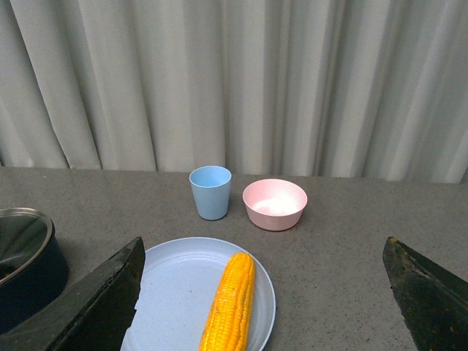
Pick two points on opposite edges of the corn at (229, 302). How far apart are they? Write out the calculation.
True span ≈ 4.8 cm
Edge pixels: (213, 300), (252, 306)
Span in the image = √((252 - 213)² + (306 - 300)²) = 39 px
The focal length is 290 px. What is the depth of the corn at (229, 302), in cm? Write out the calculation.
Depth = focal length × true span / span in the image = 290 × 4.8 / 39 = 35.7 cm
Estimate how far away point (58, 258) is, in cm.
42.6
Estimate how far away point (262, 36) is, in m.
0.556
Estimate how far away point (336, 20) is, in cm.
54.8
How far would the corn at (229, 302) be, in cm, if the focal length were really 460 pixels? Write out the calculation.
Depth = focal length × true span / span in the image = 460 × 4.8 / 39 = 56.6 cm
